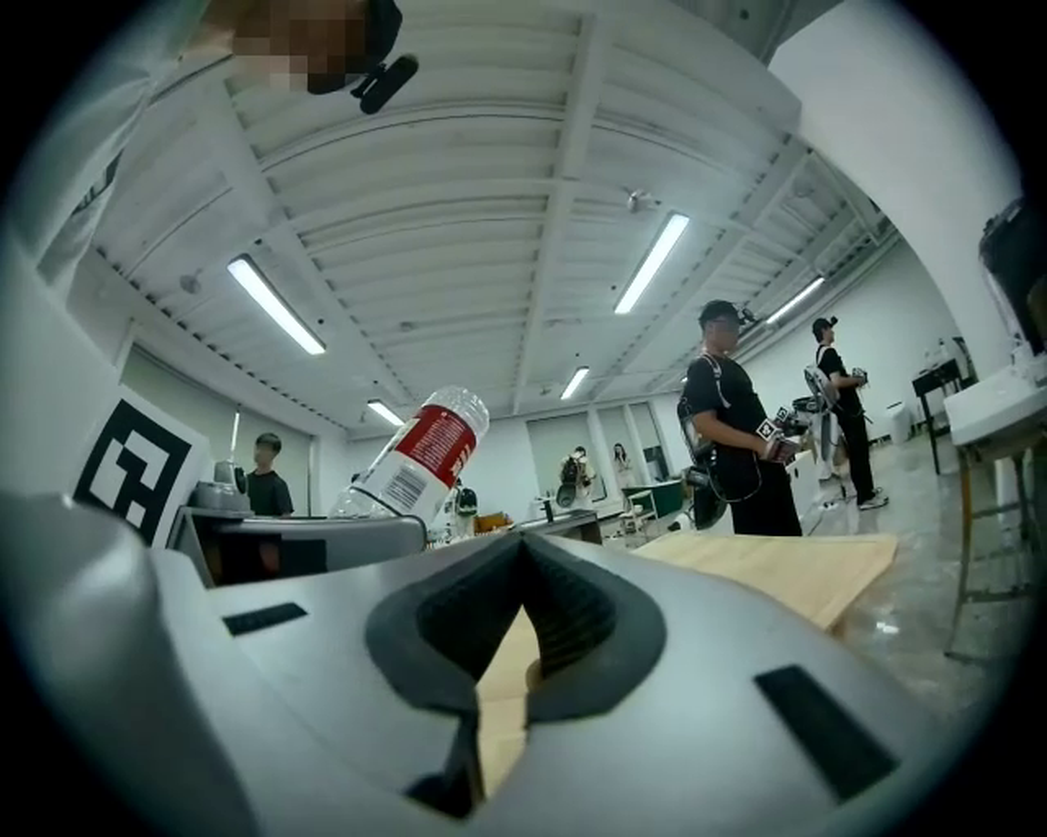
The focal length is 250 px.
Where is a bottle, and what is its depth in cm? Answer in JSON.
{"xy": [416, 469], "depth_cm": 16.0}
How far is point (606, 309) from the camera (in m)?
2.809
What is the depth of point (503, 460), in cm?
480.2
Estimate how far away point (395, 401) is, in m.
4.029
